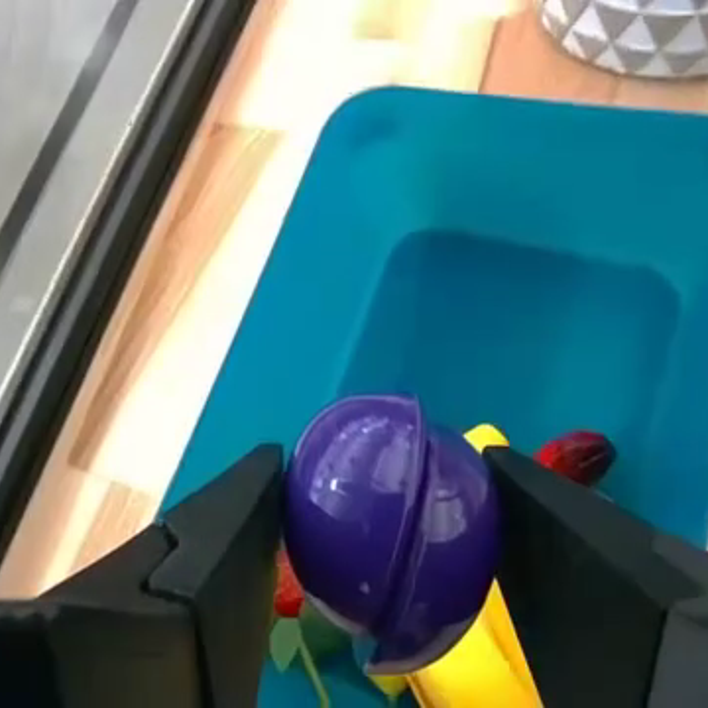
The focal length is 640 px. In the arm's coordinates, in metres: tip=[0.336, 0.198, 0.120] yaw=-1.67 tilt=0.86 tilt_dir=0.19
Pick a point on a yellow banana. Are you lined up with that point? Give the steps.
Yellow banana: at (480, 659)
Spot straight below the gripper: (384, 471)
Gap right in the picture ≈ 0.006 m
Gap up in the picture ≈ -0.028 m
Picture right, in the arm's axes = (cos(yaw), sin(yaw)) = (cos(-1.67), sin(-1.67)) = (-0.099, -0.995)
Picture up, in the arm's axes = (-sin(yaw), cos(yaw)) = (0.995, -0.099)
Move = gap right * picture right + gap up * picture up = 0.006 * (-0.099, -0.995) + (-0.028) * (0.995, -0.099) = (-0.028, -0.003) m
Goal = tip + move = (0.336, 0.198) + (-0.028, -0.003) = (0.308, 0.195) m
Distance to move = sqrt((-0.028)^2 + (-0.003)^2) = 0.028 m
Lined up (within 0.02 m)? 0.028 >= 0.02, so no
